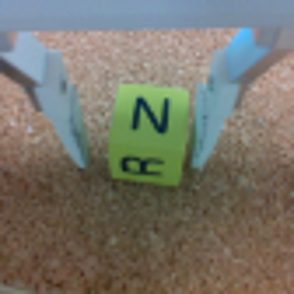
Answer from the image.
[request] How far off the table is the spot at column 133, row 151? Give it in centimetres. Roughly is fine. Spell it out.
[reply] Three centimetres
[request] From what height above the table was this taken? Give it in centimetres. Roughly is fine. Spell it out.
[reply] Seventeen centimetres
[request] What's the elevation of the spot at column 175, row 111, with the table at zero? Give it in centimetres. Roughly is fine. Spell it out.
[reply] Four centimetres
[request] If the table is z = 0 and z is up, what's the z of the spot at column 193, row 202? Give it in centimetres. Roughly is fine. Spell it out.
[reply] Zero centimetres
